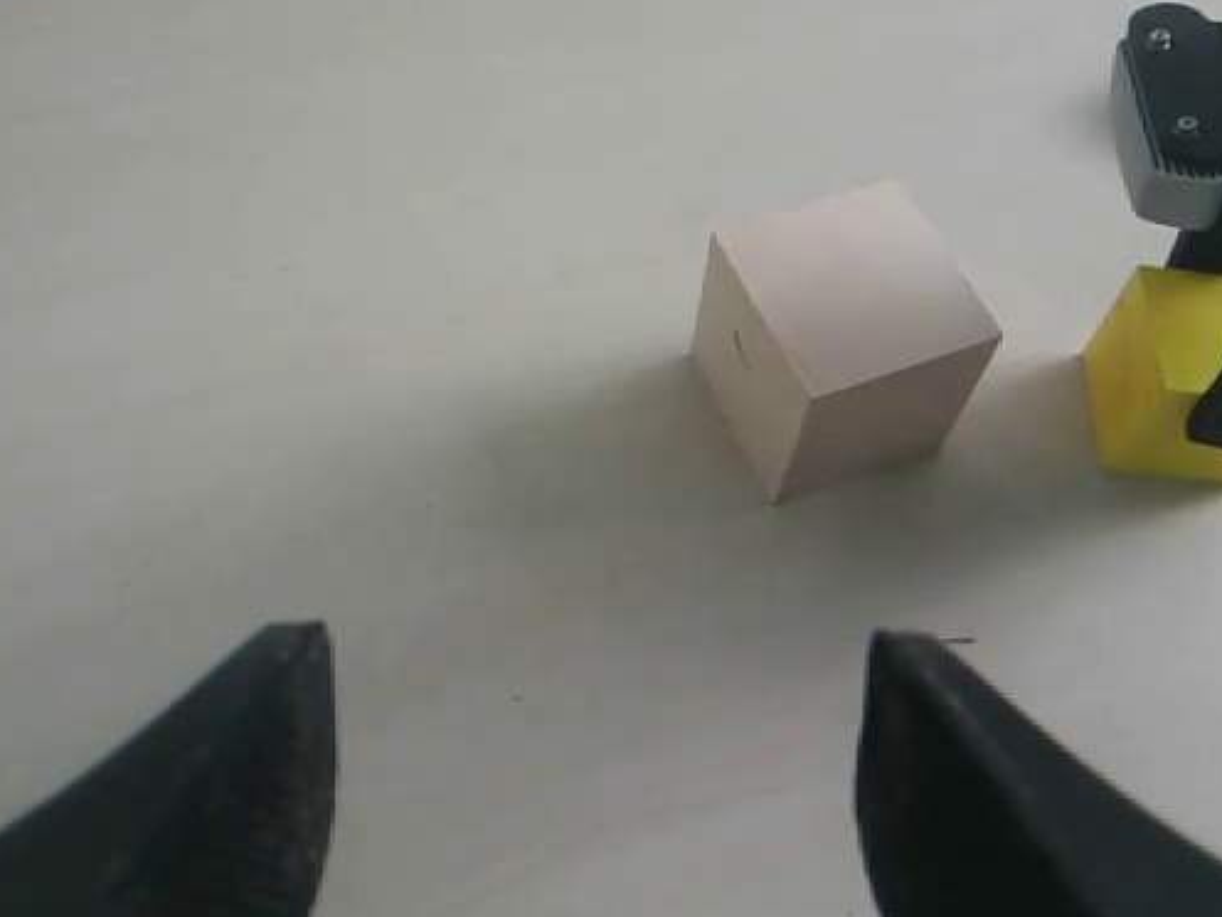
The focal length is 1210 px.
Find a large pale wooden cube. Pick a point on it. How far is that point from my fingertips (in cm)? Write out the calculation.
Where the fingertips would meet: pixel (614, 717), depth ~ 12.0 cm
Large pale wooden cube: pixel (843, 338), depth ~ 42.6 cm
Ahead = object depth - fingertip depth = 42.6 - 12.0 = 30.6 cm
Right of the fingertips ~ 8.5 cm
Down from the fingertips ~ -5.1 cm
Total distance = sqrt(ahead**2 + right**2 + down**2) = sqrt(30.6**2 + 8.5**2 + (-5.1)**2) = 32.2 cm
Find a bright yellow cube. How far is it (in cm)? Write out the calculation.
Pixel: (1151, 380)
Edge pixels: (1189, 480), (1210, 274)
Span in the image = sqrt((1210 - 1189)**2 + (480 - 274)**2) = 207 px
Real span ~ 8.3 cm
Depth = focal length * real span / span in the image = 1210 * 8.3 / 207 = 48.5 cm
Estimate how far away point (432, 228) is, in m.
0.548
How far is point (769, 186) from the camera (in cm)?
57.2
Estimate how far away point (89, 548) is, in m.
0.453
